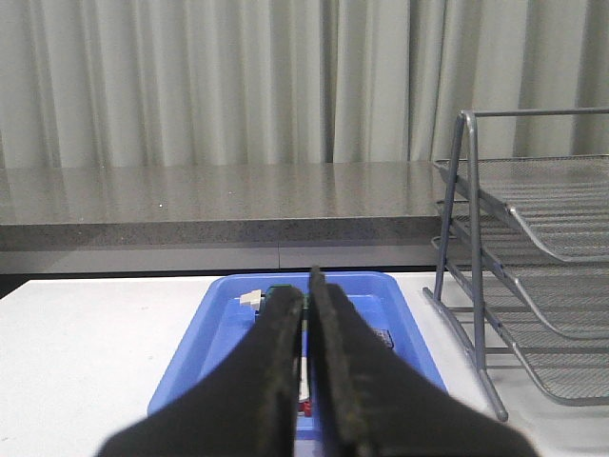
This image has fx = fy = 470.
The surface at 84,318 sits 631 millimetres from the camera.
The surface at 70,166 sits 1290 millimetres from the camera.
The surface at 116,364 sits 524 millimetres from the camera.
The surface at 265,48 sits 1202 millimetres from the camera.
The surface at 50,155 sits 1322 millimetres from the camera.
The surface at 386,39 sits 1189 millimetres from the camera.
